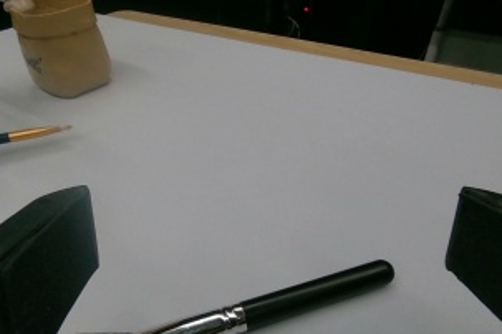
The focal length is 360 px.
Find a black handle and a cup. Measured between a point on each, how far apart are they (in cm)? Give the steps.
Black handle: pixel (305, 296), depth ≈ 15.3 cm
Cup: pixel (62, 42), depth ≈ 30.9 cm
Gap in the image plane ≈ 24.9 cm
Depth gap = 30.9 - 15.3 = 15.6 cm
Distance = √(gap in the image plane² + depth gap²) = √(24.9² + 15.6²) = 29.4 cm
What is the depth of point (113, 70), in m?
0.390
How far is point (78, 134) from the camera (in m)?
0.287
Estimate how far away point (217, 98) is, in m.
0.328
